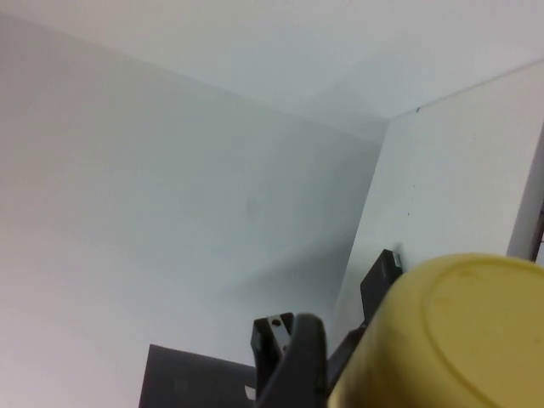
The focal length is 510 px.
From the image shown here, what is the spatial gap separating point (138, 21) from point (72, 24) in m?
0.187

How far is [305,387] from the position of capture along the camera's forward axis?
8.3 cm

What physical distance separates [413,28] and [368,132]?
48.6cm

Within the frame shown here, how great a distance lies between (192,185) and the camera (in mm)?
1211

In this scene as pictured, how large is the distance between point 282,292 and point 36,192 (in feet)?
1.975

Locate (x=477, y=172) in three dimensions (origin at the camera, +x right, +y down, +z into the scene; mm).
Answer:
(350, -62, 855)

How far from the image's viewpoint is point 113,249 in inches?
45.32

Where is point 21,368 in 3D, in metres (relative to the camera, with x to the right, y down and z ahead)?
(-0.517, 0.337, 1.101)

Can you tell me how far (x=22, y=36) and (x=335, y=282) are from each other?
92.1 cm

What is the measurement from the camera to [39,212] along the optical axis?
1127 mm

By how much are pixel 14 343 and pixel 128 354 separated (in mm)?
236

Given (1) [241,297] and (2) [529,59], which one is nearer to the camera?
(2) [529,59]

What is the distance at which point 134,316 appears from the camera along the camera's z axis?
3.770 ft

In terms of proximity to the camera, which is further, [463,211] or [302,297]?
[302,297]

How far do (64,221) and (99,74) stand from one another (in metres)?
0.346

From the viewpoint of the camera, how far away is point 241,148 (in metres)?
1.252

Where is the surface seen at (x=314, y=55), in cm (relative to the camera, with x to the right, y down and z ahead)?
(9.4, -29.2, 97.0)

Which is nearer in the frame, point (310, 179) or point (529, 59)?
point (529, 59)

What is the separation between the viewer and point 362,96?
108.3cm

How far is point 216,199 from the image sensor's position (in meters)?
1.222

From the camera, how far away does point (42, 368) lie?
3.630ft
